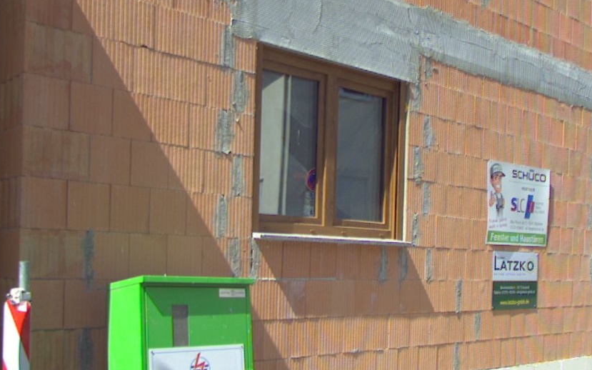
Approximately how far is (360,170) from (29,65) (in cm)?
265

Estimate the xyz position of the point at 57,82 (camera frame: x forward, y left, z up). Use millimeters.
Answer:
(3671, 1240, 513)

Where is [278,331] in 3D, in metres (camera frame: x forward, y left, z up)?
(4.57, 0.12, -0.92)

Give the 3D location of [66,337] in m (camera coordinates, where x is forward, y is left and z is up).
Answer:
(3.61, 1.21, -0.77)

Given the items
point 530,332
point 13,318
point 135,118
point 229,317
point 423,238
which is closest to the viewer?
point 13,318

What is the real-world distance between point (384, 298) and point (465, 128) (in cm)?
163

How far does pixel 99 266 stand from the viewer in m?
3.76

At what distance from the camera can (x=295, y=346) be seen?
4.65 metres

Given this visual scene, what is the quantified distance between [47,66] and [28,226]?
79 centimetres

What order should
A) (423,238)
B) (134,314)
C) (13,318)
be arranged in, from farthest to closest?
(423,238) → (134,314) → (13,318)

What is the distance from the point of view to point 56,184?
363 cm

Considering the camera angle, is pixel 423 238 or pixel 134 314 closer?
pixel 134 314

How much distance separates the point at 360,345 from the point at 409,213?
1.09 m

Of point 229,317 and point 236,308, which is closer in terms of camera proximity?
point 229,317

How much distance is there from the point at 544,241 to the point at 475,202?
113 centimetres

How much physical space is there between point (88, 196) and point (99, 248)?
0.28 meters

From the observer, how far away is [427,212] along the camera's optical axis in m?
5.68

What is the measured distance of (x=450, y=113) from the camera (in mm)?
5913

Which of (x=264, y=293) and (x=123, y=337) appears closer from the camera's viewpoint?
(x=123, y=337)

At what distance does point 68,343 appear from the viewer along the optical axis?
11.7ft

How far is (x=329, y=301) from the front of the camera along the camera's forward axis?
16.1 ft

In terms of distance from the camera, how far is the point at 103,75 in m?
3.82

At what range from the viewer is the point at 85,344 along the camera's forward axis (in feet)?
11.9
